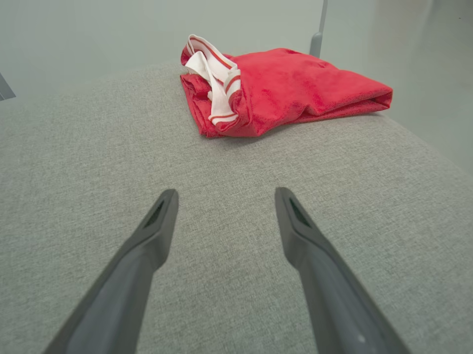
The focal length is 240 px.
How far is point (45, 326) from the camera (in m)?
0.133
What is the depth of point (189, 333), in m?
0.130
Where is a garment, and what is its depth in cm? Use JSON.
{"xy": [290, 97], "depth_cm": 22.9}
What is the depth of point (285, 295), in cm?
14.0
